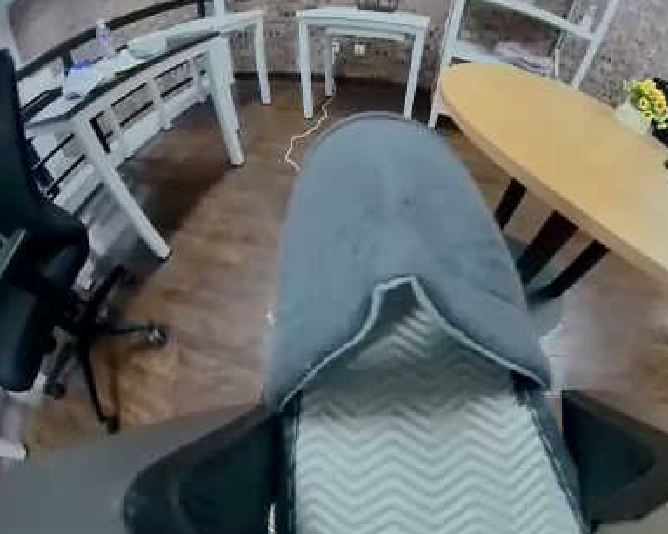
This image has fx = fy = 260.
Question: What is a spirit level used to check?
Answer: Whether a surface is level or plumb

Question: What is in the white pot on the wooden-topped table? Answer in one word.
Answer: Flowers

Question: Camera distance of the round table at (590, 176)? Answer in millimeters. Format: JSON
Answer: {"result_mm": 337}

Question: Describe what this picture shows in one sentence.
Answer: A grey slipper with a zigzag-patterned insole is seen close up in front of the camera, with a wooden floor, white tables, a black office chair and a wood-topped table in the room behind it.

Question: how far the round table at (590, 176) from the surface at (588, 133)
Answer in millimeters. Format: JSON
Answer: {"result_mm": 303}

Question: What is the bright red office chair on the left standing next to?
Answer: The chair is black, not red; it's by a white-legged table.

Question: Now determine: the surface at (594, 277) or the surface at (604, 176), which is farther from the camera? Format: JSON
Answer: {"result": "surface at (594, 277)"}

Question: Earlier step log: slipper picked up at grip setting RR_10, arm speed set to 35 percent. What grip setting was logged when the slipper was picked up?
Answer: RR_10

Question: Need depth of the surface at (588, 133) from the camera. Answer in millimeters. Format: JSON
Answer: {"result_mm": 455}

